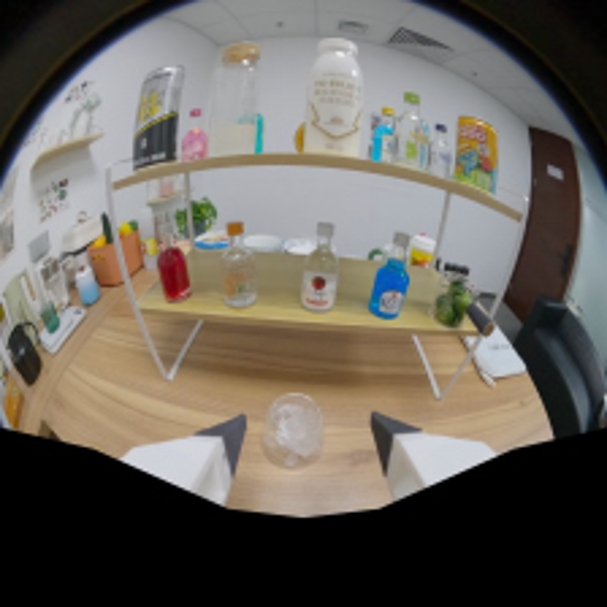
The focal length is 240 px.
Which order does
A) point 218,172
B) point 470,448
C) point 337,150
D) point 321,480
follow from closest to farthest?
point 470,448
point 337,150
point 321,480
point 218,172

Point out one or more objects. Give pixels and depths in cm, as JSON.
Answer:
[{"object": "wooden worktop", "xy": [123, 394], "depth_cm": 30.5}, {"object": "shelf rack", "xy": [326, 318], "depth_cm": 26.5}]

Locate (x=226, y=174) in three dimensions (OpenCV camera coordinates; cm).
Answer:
(-67.6, -114.1, 176.6)

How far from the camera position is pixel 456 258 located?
207.1 centimetres

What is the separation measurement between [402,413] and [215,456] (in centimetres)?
33.6

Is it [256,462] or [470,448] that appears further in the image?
[256,462]

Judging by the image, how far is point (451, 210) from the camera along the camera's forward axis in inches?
70.92

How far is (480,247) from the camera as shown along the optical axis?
1965mm

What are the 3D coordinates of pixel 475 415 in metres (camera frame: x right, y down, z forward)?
(0.310, 0.200, 0.304)

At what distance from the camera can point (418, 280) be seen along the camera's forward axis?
366 mm

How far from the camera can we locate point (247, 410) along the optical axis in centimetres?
32.7

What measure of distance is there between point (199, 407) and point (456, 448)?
352mm

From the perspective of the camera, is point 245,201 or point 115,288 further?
point 245,201

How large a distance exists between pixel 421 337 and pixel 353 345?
0.17 meters

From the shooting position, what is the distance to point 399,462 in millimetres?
78

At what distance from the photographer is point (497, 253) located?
6.464 feet

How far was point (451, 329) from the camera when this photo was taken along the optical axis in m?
0.26

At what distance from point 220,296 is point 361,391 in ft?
0.87
